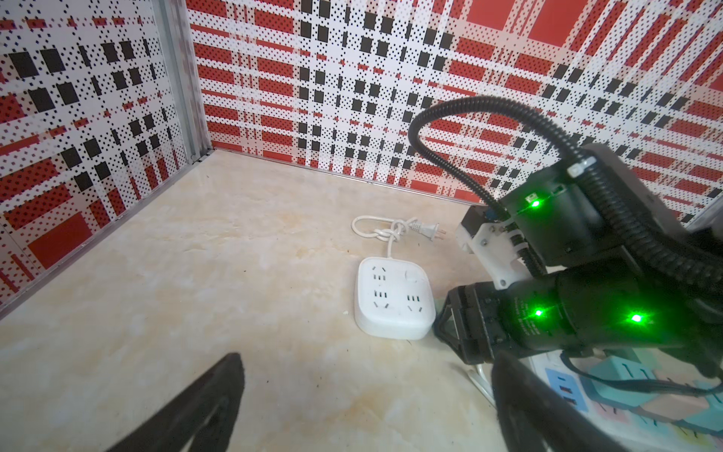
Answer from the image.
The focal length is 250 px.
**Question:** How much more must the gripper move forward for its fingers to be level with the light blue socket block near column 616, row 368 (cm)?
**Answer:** approx. 9.8 cm

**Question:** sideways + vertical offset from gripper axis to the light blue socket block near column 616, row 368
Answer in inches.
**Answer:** 9.7 in right, 5.6 in down

